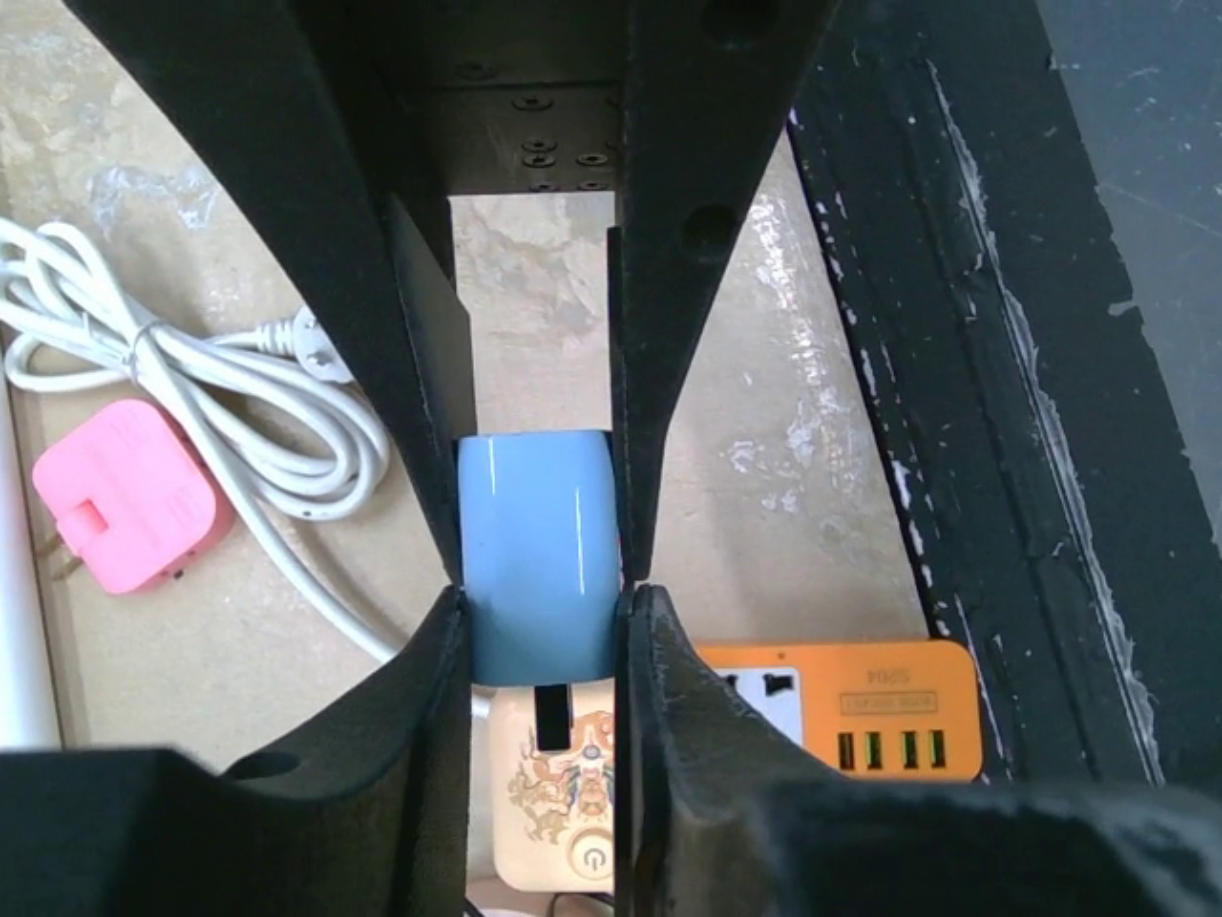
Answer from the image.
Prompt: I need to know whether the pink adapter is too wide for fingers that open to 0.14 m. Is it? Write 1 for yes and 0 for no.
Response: 0

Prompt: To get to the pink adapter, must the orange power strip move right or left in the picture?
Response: Left.

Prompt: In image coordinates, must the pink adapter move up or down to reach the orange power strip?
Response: Down.

